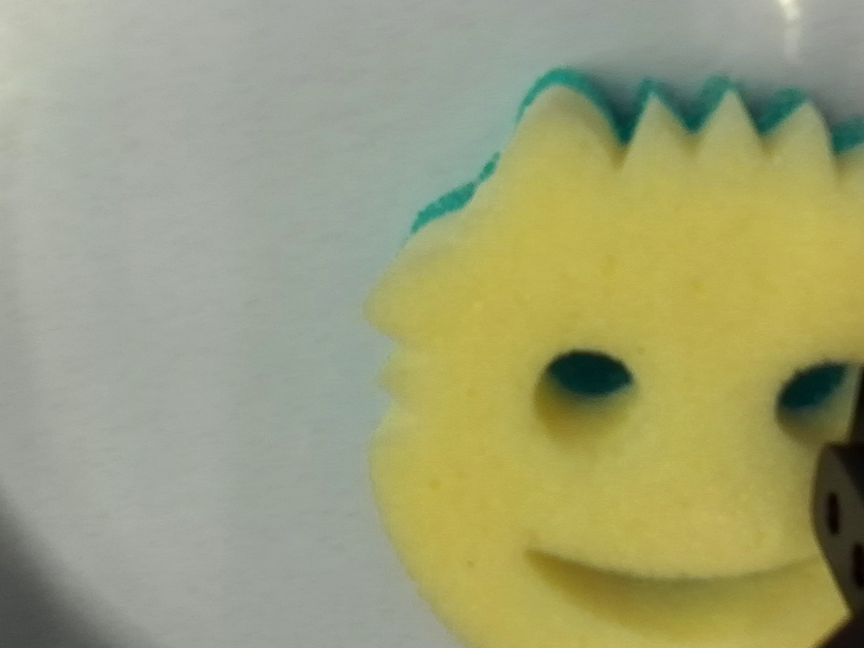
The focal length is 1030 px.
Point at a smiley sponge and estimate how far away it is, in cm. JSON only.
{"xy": [638, 298], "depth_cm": 14.3}
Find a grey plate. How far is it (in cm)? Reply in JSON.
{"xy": [83, 153], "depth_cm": 17.0}
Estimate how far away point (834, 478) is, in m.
0.142
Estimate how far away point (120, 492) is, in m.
0.203
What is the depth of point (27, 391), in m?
0.192
